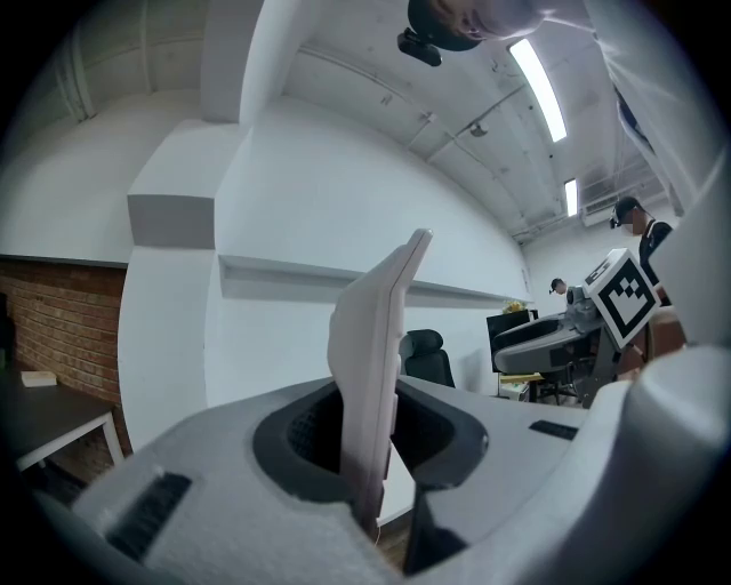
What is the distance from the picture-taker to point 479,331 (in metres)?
1.729

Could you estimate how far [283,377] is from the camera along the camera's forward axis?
0.745 m

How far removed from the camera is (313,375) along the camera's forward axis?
0.819 m

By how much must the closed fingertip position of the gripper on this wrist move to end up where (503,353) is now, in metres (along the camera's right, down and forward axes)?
(0.141, 0.016, 0.043)

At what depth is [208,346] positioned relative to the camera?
19.78 inches

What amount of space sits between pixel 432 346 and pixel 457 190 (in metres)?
2.310

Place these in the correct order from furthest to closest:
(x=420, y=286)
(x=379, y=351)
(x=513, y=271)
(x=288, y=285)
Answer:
1. (x=513, y=271)
2. (x=420, y=286)
3. (x=288, y=285)
4. (x=379, y=351)

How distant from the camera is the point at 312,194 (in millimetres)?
896

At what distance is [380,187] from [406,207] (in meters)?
0.259

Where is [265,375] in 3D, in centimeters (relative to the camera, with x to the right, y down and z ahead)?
(-47.8, 40.5, 70.6)

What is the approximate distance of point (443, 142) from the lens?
165.5 cm

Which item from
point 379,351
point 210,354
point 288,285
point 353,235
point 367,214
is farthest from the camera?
point 367,214

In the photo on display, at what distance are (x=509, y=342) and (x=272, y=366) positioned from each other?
0.896m

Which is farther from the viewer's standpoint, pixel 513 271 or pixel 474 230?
pixel 513 271

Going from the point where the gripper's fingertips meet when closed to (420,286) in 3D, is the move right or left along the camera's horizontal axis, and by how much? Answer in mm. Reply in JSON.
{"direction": "right", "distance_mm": 421}

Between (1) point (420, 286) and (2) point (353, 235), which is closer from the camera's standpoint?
(2) point (353, 235)

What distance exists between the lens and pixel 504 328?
1.156 m

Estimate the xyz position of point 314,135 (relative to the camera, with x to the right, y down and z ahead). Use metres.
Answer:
(-0.399, -1.205, 1.046)

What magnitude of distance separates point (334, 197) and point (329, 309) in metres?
0.675

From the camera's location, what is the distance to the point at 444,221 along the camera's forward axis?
1.616 m

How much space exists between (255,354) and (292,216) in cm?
70.7

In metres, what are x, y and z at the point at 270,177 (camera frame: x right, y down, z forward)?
(-0.530, -0.623, 0.783)

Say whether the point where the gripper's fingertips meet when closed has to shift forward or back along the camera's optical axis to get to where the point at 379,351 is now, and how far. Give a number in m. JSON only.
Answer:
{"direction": "back", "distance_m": 0.030}

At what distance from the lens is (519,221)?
303.6cm

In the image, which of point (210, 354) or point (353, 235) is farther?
point (353, 235)

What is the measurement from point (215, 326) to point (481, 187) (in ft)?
11.926

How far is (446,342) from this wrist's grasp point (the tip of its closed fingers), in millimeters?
1503
